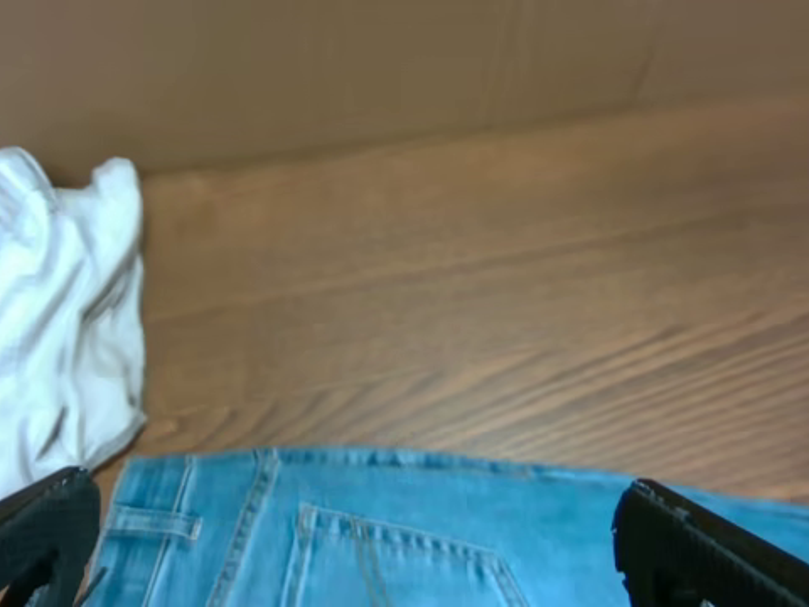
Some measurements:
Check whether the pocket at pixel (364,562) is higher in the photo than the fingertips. no
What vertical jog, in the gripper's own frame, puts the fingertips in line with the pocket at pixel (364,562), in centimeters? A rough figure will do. down: 19
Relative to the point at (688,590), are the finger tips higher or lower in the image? higher
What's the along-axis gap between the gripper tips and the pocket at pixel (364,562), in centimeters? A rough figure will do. 14
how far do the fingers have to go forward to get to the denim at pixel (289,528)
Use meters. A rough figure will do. 0.15
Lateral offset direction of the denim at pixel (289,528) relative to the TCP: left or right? left
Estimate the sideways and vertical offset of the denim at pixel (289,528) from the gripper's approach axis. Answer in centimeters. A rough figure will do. left: 4 and down: 17
